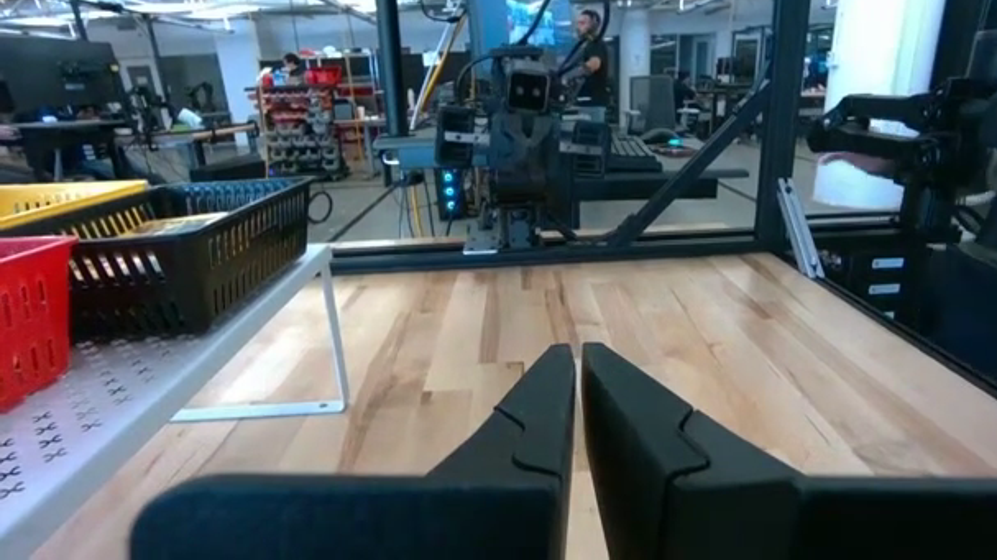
How far forward must the end effector still travel before its fingertips draw level with the red basket @ (35, 257)? Round it.
0.09 metres
which way to nudge the arm for the white rack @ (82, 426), left or right
left
Left or right of the gripper: the red basket @ (35, 257)?
left
What's the approach-axis offset to the white rack from the fingertips? Round it.
0.06 metres
vertical distance from gripper axis to the white rack (gripper frame)? Round it.
down by 0.06 metres
